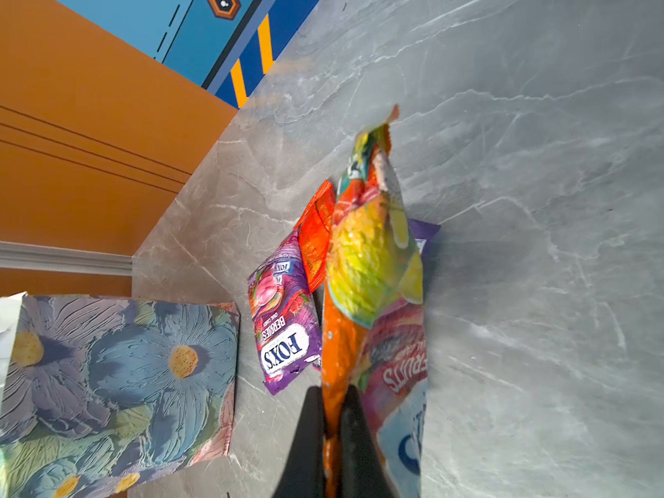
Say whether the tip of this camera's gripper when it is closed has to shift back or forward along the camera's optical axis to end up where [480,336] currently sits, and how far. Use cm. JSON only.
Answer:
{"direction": "forward", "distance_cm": 13.2}

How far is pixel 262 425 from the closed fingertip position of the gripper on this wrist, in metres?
0.35

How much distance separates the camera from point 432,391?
0.811 ft

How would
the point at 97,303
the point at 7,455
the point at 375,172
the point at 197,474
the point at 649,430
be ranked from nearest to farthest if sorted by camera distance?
the point at 375,172 < the point at 649,430 < the point at 7,455 < the point at 97,303 < the point at 197,474

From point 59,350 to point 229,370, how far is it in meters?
0.19

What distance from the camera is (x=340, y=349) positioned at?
3.18 inches

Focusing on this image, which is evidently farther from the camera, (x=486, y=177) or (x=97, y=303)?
(x=97, y=303)

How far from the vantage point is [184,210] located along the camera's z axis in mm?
651

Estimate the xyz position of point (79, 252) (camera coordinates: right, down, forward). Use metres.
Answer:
(-0.694, 0.008, 0.767)

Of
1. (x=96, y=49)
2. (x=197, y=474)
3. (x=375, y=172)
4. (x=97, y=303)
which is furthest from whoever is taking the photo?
(x=197, y=474)

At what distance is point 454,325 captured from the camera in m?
0.24

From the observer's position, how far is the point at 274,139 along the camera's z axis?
45.6 cm

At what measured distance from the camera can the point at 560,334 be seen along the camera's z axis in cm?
19.7

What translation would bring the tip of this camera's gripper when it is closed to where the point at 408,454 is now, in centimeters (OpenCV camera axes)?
(3.0, 2.3, 1.0)

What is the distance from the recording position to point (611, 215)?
187 mm

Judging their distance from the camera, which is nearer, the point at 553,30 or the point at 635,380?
the point at 635,380

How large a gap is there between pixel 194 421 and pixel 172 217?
19.63 inches

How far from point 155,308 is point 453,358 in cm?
34.3

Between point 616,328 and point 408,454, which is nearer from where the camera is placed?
point 408,454

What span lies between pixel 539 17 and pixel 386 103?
0.14m

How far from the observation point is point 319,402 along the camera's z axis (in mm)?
84

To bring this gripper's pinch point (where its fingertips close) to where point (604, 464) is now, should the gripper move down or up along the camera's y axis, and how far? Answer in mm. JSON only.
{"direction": "down", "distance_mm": 76}

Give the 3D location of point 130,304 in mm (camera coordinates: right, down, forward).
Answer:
(-239, 61, 334)

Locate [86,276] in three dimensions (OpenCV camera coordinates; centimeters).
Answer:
(-68.2, 7.0, 77.7)

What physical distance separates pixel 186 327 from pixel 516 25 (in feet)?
1.54

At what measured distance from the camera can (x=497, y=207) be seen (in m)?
0.23

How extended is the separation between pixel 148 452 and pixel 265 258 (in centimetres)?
24.5
